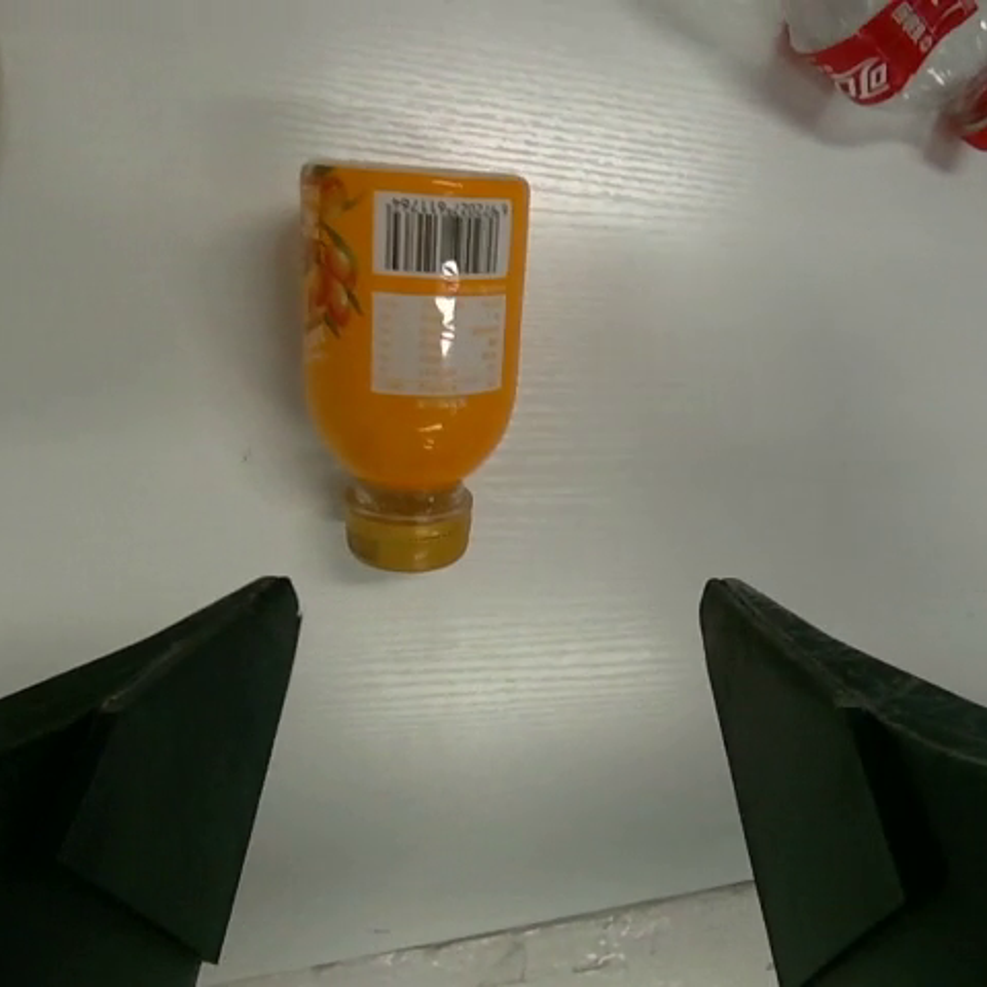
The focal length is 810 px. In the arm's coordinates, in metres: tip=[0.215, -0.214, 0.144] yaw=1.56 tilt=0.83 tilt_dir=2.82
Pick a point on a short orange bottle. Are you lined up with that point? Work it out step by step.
Short orange bottle: pixel (416, 340)
Spot straight below the gripper: (408, 525)
Error right in the picture ≈ -0.001 m
Error up in the picture ≈ 0.052 m
Picture right, in the arm's axes = (cos(yaw), sin(yaw)) = (cos(1.56), sin(1.56)) = (0.011, 1.000)
Picture up, in the arm's axes = (-sin(yaw), cos(yaw)) = (-1.000, 0.011)
Move = error right × picture right + error up × picture up = -0.001 × (0.011, 1.000) + 0.052 × (-1.000, 0.011) = (-0.052, 0.000) m
New position = tip + move = (0.215, -0.214) + (-0.052, 0.000) = (0.163, -0.214) m
Distance to move = √((-0.052)² + 0.000²) = 0.052 m
Lined up (within 0.02 m)? 0.052 ≥ 0.02, so no
